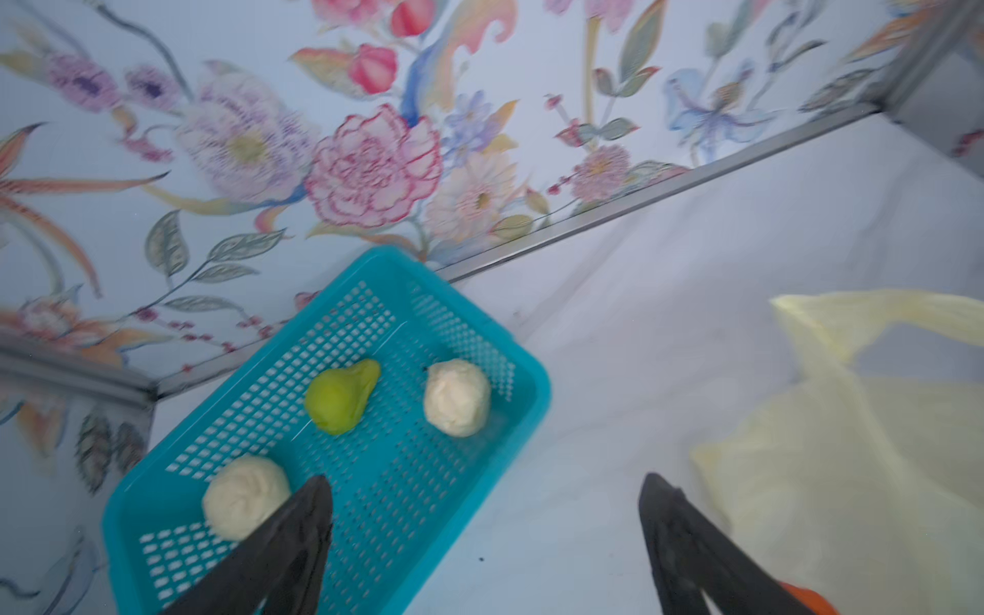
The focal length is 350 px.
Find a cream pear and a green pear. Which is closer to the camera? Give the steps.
Cream pear: at (456, 397), depth ~ 33.3 cm
Green pear: at (342, 397), depth ~ 36.7 cm
Comparison: 33.3 < 36.7
Closer to the camera: cream pear
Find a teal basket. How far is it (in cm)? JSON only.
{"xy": [469, 324], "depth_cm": 33.8}
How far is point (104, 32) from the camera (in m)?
0.239
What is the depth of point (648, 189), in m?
0.519
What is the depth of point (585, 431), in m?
0.369
